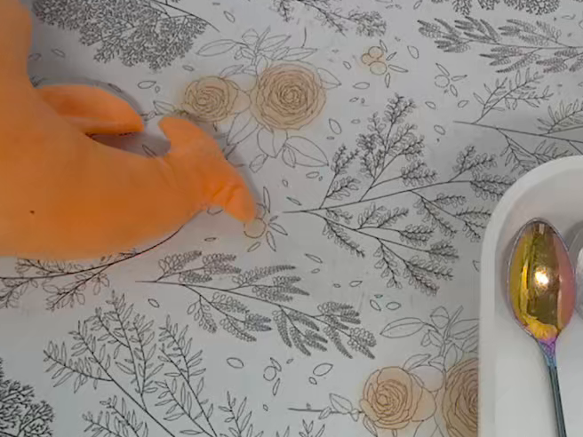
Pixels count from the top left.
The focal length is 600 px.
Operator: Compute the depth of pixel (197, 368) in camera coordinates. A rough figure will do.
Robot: 306 millimeters
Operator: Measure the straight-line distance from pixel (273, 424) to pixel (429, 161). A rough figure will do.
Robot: 142 millimeters
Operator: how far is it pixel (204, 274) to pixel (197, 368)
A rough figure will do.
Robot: 41 millimeters
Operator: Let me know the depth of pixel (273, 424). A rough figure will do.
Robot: 292 millimeters
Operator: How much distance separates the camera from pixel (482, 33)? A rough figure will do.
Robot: 338 millimeters
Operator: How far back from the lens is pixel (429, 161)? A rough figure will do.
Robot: 318 millimeters
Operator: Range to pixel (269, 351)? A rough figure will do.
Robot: 303 millimeters
